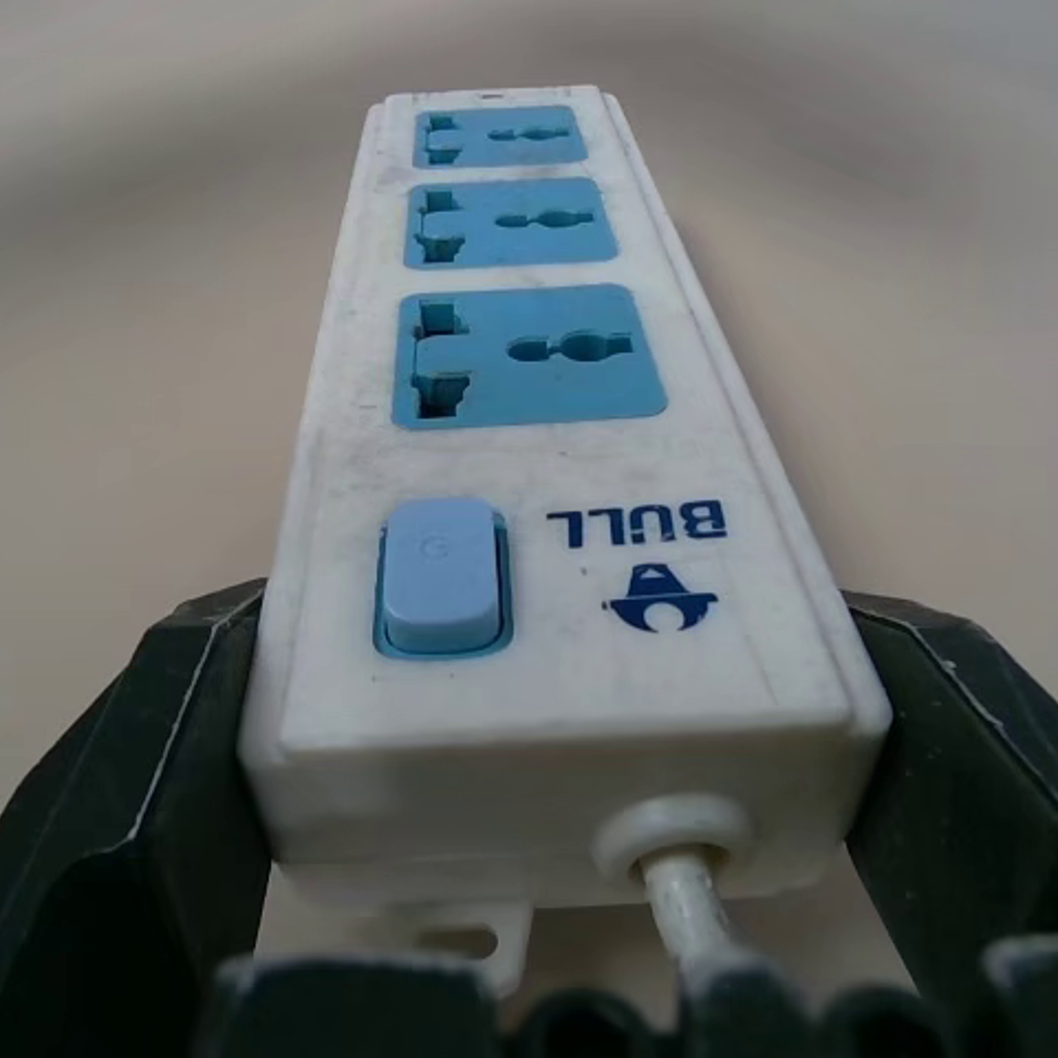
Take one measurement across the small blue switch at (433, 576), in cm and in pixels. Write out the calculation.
True span ≈ 1.1 cm
Edge pixels: (382, 576), (499, 576)
Apparent span = 499 - 382 = 117 px
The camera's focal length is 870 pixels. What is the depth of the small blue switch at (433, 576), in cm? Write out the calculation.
Depth = focal length · true span / apparent span = 870 · 1.1 / 117 = 8.2 cm
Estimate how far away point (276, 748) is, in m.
0.071
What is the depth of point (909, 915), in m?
0.071
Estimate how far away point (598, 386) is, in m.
0.108
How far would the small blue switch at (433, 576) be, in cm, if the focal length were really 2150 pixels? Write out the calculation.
Depth = focal length · true span / apparent span = 2150 · 1.1 / 117 = 20.2 cm
